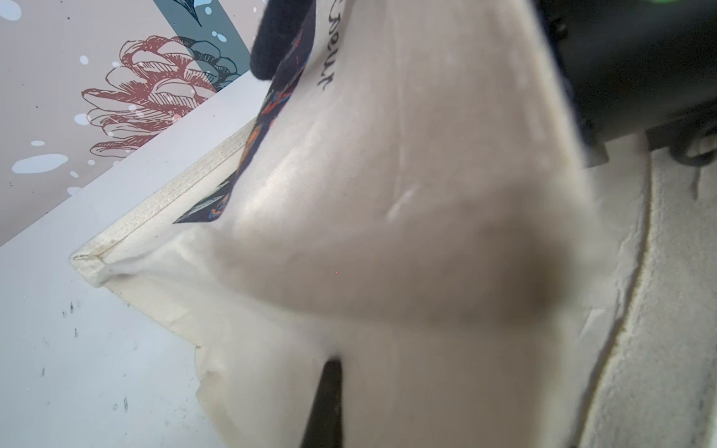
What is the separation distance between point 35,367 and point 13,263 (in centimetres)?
20.1

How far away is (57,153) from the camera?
44.5 centimetres

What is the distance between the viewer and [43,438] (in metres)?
0.268

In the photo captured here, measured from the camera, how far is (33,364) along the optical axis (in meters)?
0.312

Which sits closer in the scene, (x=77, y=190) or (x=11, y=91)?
(x=11, y=91)

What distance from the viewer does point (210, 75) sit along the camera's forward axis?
516mm

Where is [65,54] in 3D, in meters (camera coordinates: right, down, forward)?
(-0.415, -0.224, 0.393)

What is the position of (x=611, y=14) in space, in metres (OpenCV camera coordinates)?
(0.061, -0.047, 0.074)

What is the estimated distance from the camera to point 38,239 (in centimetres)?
42.2

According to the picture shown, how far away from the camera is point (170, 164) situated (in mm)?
428

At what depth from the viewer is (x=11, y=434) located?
10.95 inches

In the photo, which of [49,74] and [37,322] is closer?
[37,322]

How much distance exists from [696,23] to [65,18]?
1.984 ft

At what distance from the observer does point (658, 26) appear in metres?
0.072

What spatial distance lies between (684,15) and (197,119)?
21.16 inches

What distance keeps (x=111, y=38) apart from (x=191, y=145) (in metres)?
0.187

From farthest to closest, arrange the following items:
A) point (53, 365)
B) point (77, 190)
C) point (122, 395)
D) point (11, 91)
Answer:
point (77, 190), point (11, 91), point (53, 365), point (122, 395)
